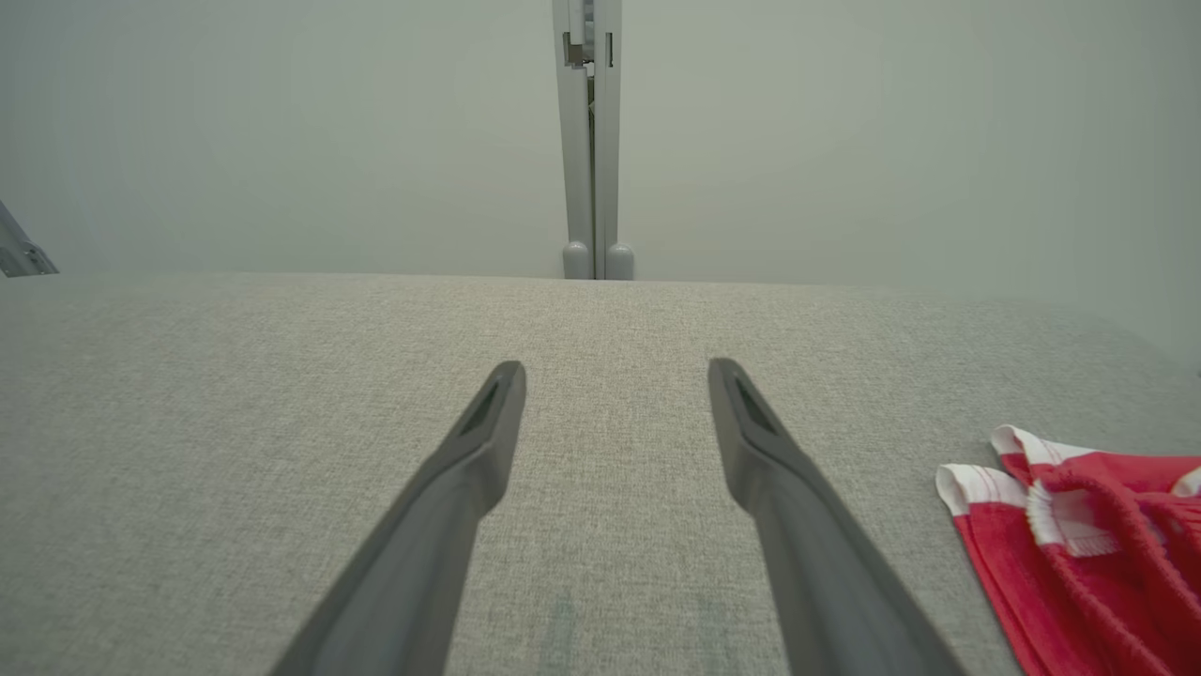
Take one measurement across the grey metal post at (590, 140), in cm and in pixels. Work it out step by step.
Actual span ≈ 7.6 cm
Endpoints: (562, 141), (620, 139)
Apparent span = √((620 - 562)² + (141 - 139)²) = 58 px
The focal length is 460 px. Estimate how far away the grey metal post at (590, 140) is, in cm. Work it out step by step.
Depth = focal length × actual span / apparent span = 460 × 7.6 / 58 = 60.3 cm
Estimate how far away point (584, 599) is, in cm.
15.8
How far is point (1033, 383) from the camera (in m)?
0.251
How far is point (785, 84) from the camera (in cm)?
53.6
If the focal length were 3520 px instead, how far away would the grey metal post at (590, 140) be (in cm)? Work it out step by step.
Depth = focal length × actual span / apparent span = 3520 × 7.6 / 58 = 461.2 cm
